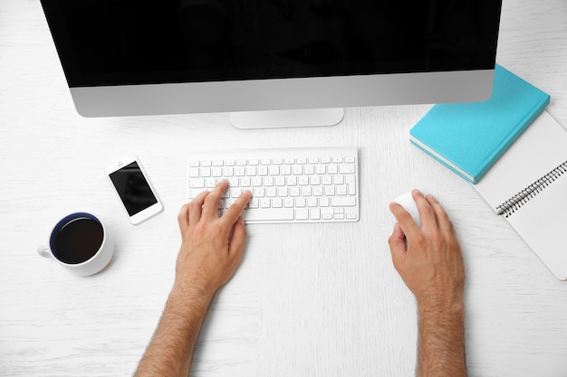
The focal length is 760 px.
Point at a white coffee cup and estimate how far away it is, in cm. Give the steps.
Pixel: (80, 244)
Opposite edges: (40, 246), (113, 249)
Apparent span = sqrt((113 - 40)^2 + (249 - 246)^2) = 73 px
True span: about 11.7 cm
Depth = focal length * true span / apparent span = 760 * 11.7 / 73 = 121.8 cm
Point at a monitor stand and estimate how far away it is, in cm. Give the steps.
Pixel: (286, 118)
Opposite edges: (230, 120), (343, 116)
Apparent span = sqrt((343 - 230)^2 + (120 - 116)^2) = 113 px
True span: about 19.4 cm
Depth = focal length * true span / apparent span = 760 * 19.4 / 113 = 130.5 cm
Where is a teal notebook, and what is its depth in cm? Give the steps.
Pixel: (480, 127)
Opposite edges: (429, 154), (543, 92)
Apparent span = sqrt((543 - 429)^2 + (154 - 92)^2) = 130 px
True span: about 21.1 cm
Depth = focal length * true span / apparent span = 760 * 21.1 / 130 = 123.4 cm
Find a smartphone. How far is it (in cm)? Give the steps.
Pixel: (134, 189)
Opposite edges: (118, 160), (148, 218)
Apparent span = sqrt((148 - 118)^2 + (218 - 160)^2) = 65 px
True span: about 11.0 cm
Depth = focal length * true span / apparent span = 760 * 11.0 / 65 = 128.6 cm
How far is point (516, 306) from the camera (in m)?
1.168
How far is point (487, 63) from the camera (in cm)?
114.8
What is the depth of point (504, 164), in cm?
123.3
